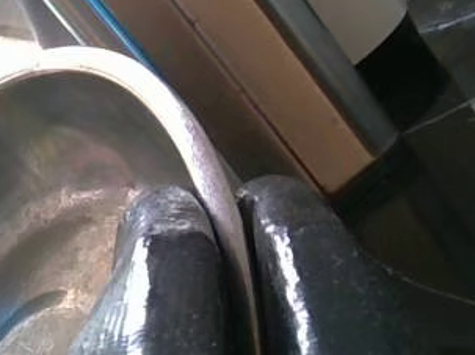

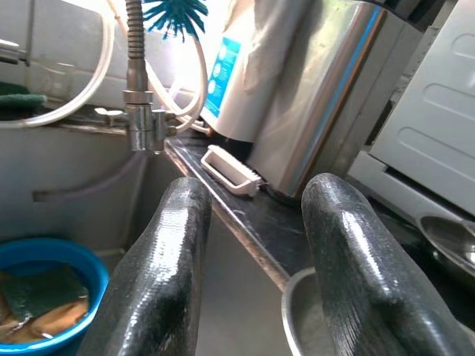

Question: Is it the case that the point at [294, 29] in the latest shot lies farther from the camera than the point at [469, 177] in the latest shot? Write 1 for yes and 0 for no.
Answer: 0

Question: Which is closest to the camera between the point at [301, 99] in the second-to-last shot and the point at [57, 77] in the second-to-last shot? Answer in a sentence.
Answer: Between the point at [301, 99] in the second-to-last shot and the point at [57, 77] in the second-to-last shot, the one closer to the camera is the point at [57, 77] in the second-to-last shot.

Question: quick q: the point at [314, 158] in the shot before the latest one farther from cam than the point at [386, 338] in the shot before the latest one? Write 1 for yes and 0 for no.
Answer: 1

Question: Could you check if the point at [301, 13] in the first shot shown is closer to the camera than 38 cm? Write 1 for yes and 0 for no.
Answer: 1

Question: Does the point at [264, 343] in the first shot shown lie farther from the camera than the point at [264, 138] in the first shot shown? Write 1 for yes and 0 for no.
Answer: 0

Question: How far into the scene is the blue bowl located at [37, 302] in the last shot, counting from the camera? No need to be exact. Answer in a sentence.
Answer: The range from the camera to the blue bowl located at [37, 302] in the last shot is 37 cm.

